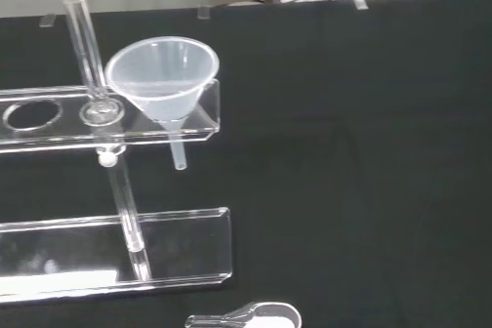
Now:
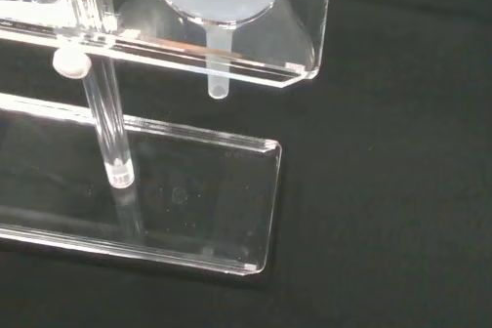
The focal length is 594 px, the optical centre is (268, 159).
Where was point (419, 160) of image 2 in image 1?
[315, 200]
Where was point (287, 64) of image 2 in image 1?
[205, 128]
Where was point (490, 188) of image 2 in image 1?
[361, 206]
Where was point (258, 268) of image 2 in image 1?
[228, 274]
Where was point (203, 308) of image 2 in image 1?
[199, 304]
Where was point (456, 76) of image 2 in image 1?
[329, 151]
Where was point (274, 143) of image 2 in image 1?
[225, 209]
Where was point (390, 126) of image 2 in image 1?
[294, 186]
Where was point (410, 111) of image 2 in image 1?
[304, 176]
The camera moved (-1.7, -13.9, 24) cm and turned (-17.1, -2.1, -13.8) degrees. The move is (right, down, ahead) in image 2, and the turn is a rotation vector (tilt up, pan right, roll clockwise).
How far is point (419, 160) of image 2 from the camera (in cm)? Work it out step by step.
Same point in image 1: (315, 200)
Lens distortion: small
Corrected for the turn = (315, 200) rotated by (17.1, 2.1, 13.8) degrees = (348, 35)
Shift in y = 35 − 160 = -125 px
Pixels from centre = 35 − 159 = -124 px
Depth = (focal length × move down − pixels from centre × move ahead) ÷ shift = (594 × (-13.9) − (-124) × 24) ÷ (-125) = (-8256.6 − (-2976)) ÷ (-125) = -5280.6 ÷ (-125) = 42.2 cm
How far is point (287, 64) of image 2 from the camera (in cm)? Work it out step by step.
Same point in image 1: (205, 128)
Lens distortion: small
Corrected for the turn = (205, 128) rotated by (17.1, 2.1, 13.8) degrees = (256, -69)
Shift in y = -69 − 64 = -133 px
Pixels from centre = -69 − 159 = -228 px
Depth = (focal length × move down − pixels from centre × move ahead) ÷ shift = (594 × (-13.9) − (-228) × 24) ÷ (-133) = (-8256.6 − (-5472)) ÷ (-133) = -2784.6 ÷ (-133) = 20.9 cm
